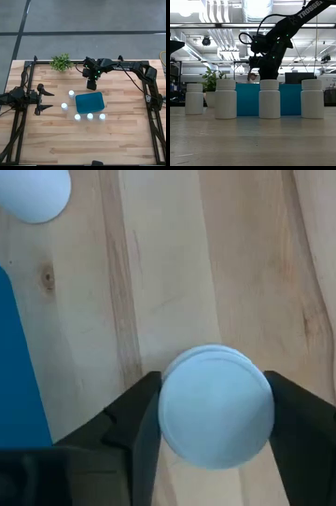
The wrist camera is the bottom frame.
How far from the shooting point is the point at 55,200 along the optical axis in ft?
0.549

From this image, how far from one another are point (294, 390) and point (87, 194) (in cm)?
15.5

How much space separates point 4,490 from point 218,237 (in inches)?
5.95

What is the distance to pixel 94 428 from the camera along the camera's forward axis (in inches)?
2.62

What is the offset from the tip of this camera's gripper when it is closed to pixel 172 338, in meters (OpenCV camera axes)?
(-0.016, -0.018, 0.056)

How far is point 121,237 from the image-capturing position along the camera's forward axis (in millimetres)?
171

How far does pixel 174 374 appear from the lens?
8.9cm

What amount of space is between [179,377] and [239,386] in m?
0.017

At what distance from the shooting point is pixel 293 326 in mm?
154

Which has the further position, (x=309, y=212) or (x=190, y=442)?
(x=309, y=212)

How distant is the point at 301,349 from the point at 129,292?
9.6cm

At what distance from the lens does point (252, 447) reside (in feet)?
0.281

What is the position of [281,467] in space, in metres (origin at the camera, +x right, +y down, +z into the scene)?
(0.033, 0.037, 0.085)

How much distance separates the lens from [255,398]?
8.6 centimetres

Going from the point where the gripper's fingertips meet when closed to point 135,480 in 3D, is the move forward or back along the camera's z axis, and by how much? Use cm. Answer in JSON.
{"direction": "back", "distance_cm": 3.9}

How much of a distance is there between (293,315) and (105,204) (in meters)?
0.120

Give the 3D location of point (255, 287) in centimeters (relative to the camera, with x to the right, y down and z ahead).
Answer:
(4.6, -2.7, 15.8)

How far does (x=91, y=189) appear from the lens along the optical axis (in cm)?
17.4

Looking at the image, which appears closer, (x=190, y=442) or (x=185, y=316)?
(x=190, y=442)

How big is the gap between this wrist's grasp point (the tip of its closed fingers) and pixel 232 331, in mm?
58

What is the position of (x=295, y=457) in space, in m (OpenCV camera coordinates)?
(0.033, 0.031, 0.076)

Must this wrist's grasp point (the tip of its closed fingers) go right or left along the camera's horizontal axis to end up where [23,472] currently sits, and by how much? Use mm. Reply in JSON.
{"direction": "left", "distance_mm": 36}

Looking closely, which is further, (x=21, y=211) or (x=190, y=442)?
(x=21, y=211)

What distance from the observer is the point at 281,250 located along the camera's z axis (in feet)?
0.513
